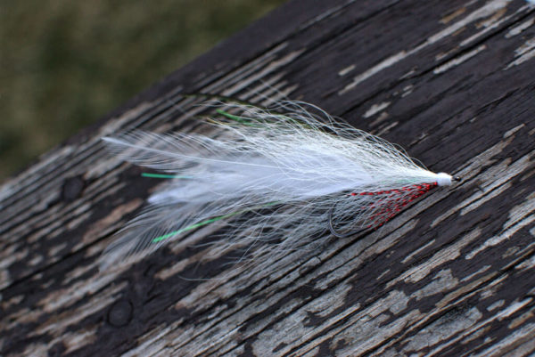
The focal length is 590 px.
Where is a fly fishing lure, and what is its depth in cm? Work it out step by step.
Position in the image: (267, 179)
Endpoints: (112, 152), (447, 174)
Span in the image = √((447 - 112)² + (174 - 152)²) = 336 px
Real span ≈ 8.6 cm
Distance = focal length × real span / span in the image = 590 × 8.6 / 336 = 15.1 cm
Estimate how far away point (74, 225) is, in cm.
15.4
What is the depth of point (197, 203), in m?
0.15
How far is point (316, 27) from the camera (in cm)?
15.2
